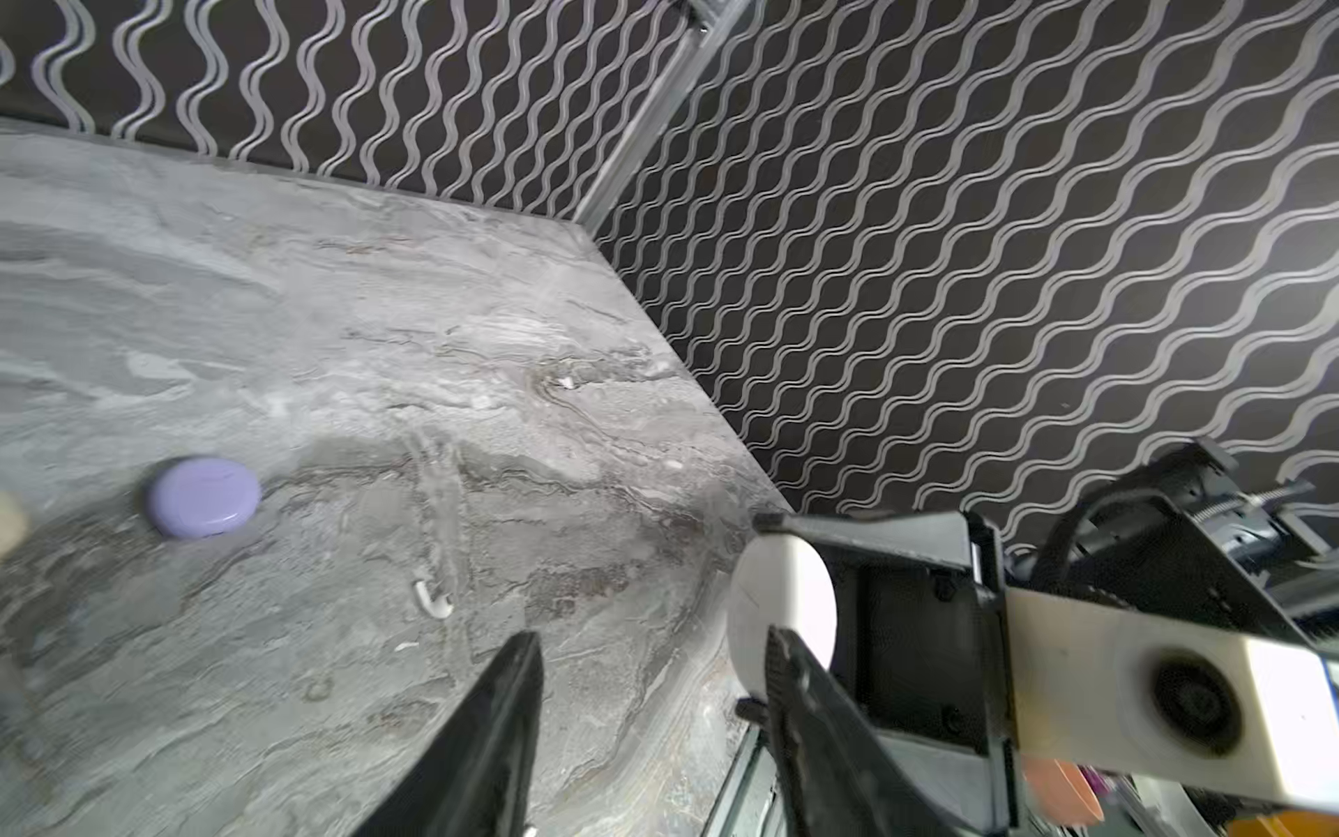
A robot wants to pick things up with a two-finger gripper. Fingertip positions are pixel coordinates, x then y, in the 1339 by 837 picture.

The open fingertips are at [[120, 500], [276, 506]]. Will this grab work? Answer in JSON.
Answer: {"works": true}

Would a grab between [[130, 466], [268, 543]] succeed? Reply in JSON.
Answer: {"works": true}

